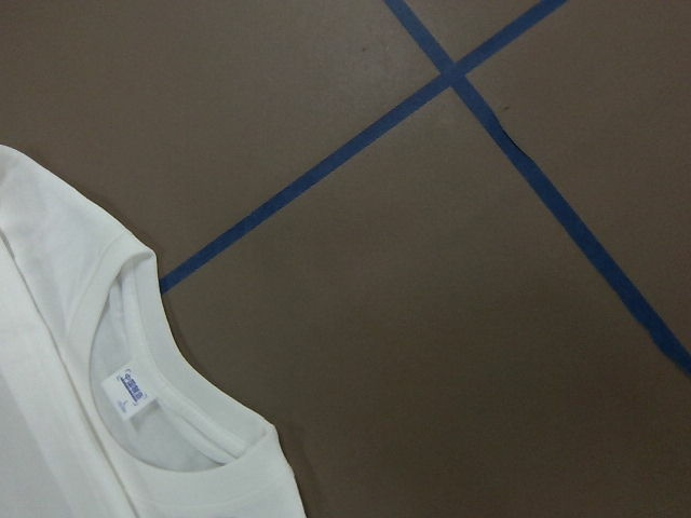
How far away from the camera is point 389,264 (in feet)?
0.97

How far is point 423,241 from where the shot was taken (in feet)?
0.96

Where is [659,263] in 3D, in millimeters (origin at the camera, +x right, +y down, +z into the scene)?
(161, 3, 257)

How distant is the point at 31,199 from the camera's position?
0.38 metres

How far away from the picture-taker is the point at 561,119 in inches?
11.14

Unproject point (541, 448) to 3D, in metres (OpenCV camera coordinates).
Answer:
(0.101, 0.099, 0.258)

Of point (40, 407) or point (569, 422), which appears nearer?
point (569, 422)

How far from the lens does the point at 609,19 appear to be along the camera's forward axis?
0.28 m

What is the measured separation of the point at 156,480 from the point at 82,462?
0.06 m

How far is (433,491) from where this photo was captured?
0.880ft

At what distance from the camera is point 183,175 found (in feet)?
1.13

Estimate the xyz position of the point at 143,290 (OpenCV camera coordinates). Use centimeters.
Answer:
(-13.4, 2.2, 32.9)

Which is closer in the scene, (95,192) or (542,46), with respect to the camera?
(542,46)

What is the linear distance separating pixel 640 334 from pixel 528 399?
0.216ft

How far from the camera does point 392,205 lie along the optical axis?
0.30 m

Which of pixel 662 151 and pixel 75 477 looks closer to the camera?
pixel 662 151

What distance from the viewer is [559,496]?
0.827 feet

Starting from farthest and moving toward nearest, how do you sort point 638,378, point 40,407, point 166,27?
point 166,27 > point 40,407 > point 638,378

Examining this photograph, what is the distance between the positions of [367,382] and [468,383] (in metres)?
0.06

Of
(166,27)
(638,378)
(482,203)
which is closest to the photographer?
(638,378)

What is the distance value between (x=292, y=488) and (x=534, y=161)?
0.761 feet

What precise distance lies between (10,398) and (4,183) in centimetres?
16.4

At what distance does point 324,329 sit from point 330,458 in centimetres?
7.3
